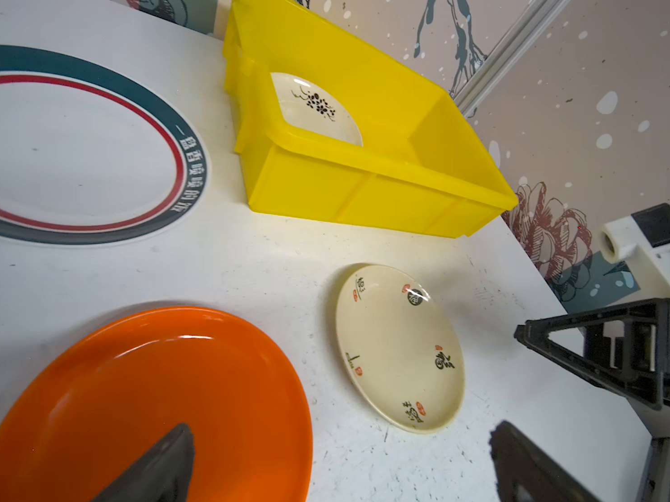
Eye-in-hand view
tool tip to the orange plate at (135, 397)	5.5 inches
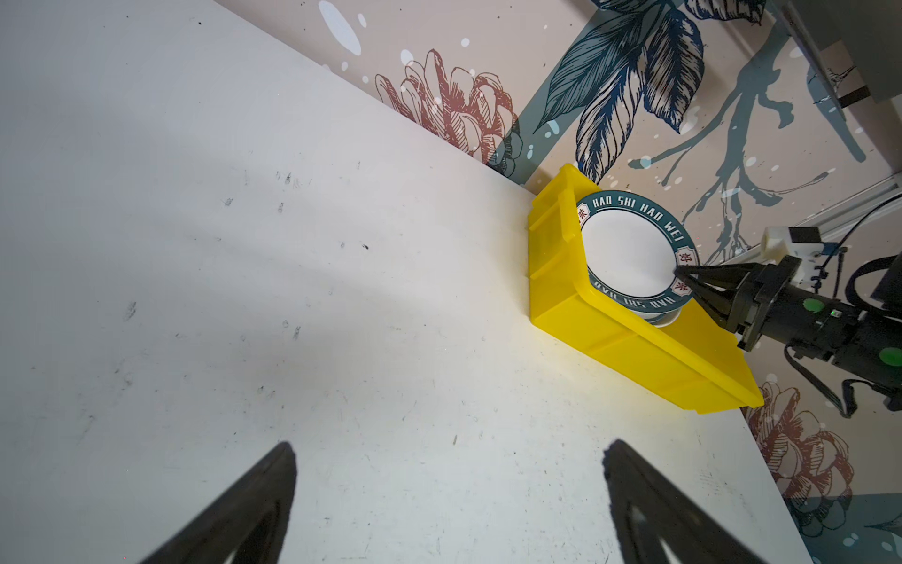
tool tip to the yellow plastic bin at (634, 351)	15.6 inches
